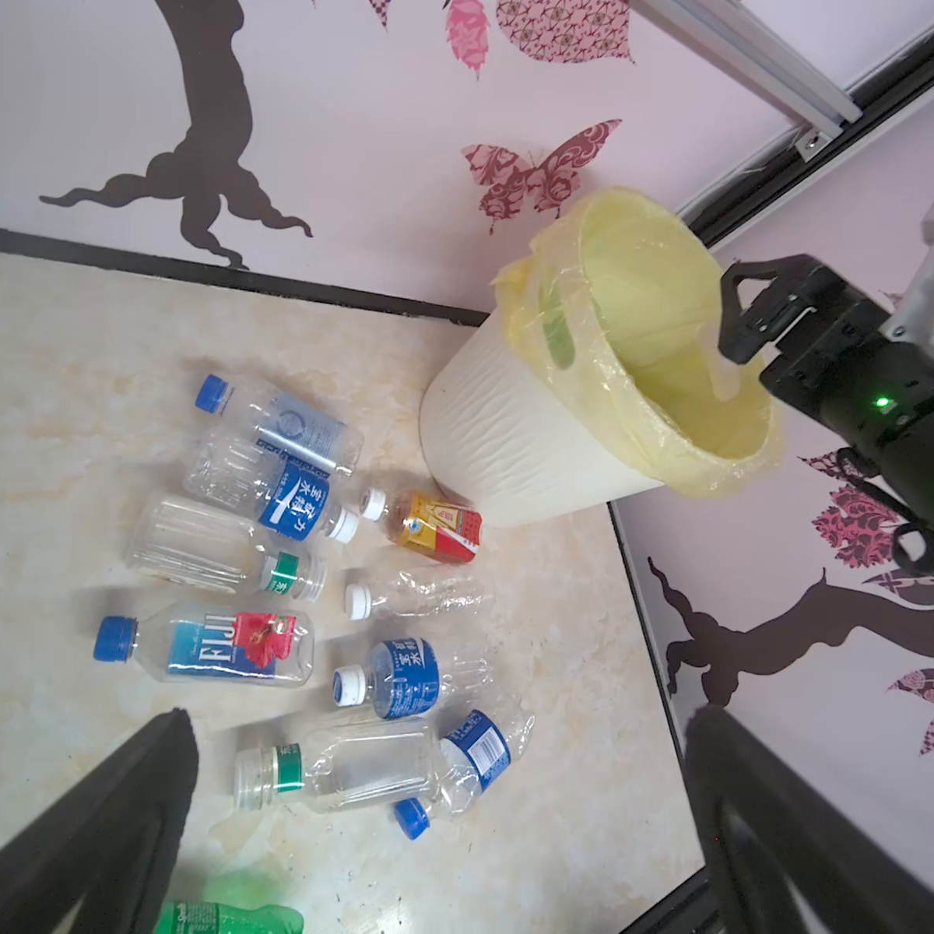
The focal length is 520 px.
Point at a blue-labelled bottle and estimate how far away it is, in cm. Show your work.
Pixel: (274, 419)
Edge pixels: (204, 381), (356, 465)
Span in pixels = √((356 − 204)² + (465 − 381)²) = 174 px
Actual span ≈ 16.1 cm
Depth = focal length × actual span ÷ span in pixels = 520 × 16.1 ÷ 174 = 48.1 cm
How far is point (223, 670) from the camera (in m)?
0.411
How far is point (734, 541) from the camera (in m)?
0.702
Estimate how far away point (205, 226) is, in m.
0.561
